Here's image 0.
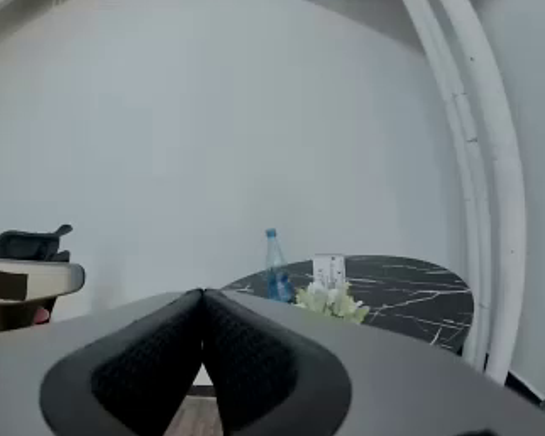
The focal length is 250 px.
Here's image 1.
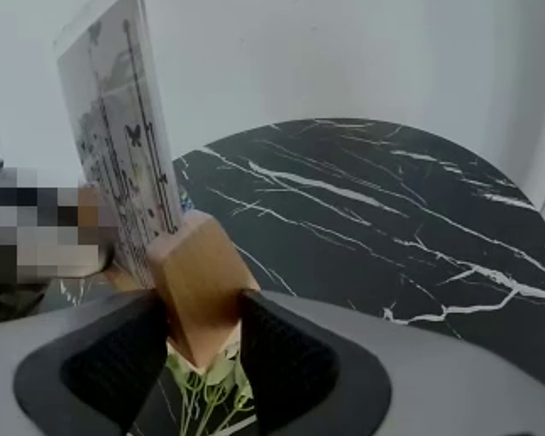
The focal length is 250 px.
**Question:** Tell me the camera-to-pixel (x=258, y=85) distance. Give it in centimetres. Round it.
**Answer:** approx. 57 cm

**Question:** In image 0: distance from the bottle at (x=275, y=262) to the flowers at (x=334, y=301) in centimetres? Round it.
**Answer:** approx. 23 cm

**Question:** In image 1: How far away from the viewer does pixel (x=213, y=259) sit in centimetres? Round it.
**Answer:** approx. 10 cm

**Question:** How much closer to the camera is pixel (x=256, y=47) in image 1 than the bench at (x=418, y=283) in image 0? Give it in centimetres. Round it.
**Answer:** 24 cm

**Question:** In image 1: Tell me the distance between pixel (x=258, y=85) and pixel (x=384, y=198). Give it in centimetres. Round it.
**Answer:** approx. 40 cm

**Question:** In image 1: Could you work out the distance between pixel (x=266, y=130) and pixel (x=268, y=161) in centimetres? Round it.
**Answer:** approx. 15 cm

